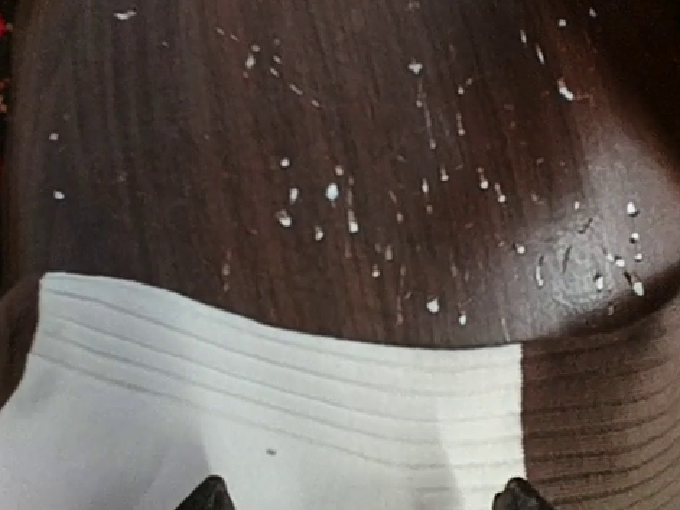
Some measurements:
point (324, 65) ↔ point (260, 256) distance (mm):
59
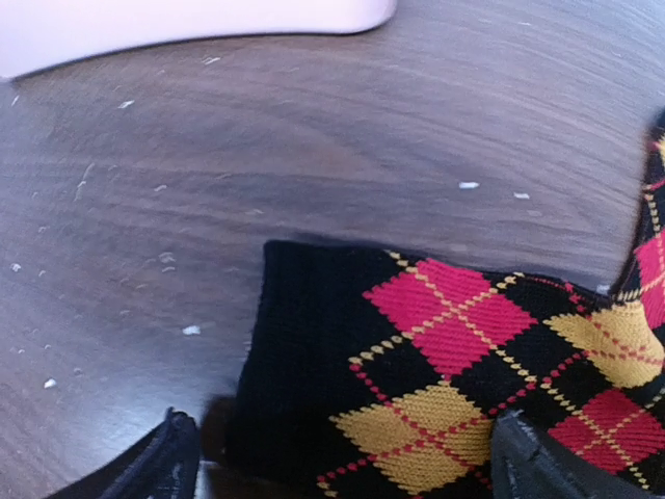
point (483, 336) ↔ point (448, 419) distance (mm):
27
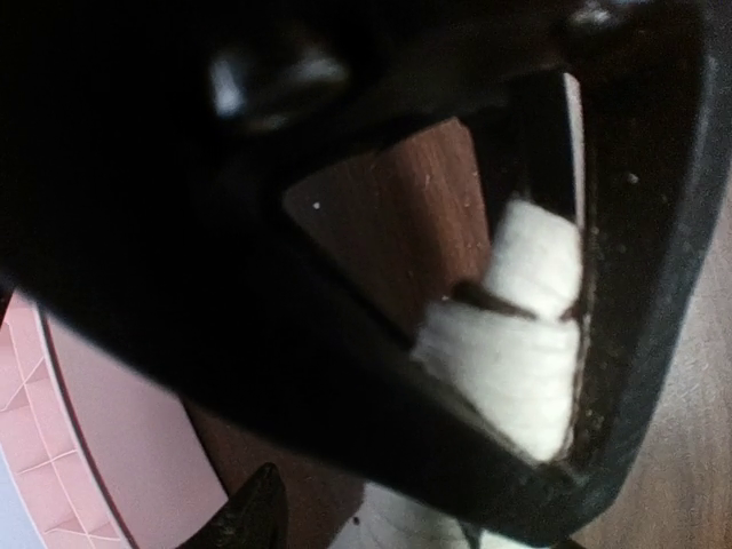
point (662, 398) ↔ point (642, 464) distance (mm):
31
